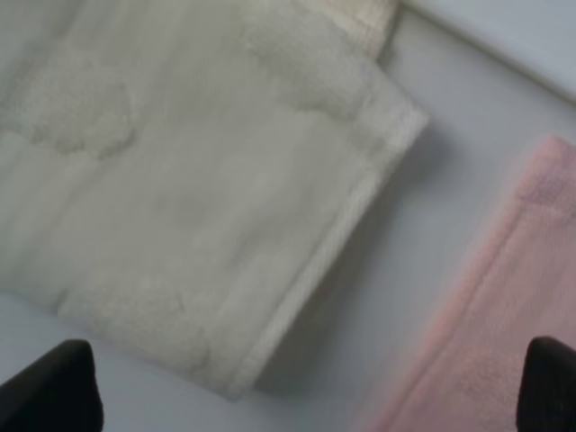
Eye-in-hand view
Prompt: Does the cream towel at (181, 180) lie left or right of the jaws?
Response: Left, no doubt.

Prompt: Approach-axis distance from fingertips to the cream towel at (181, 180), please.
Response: The cream towel at (181, 180): 0.062 m.

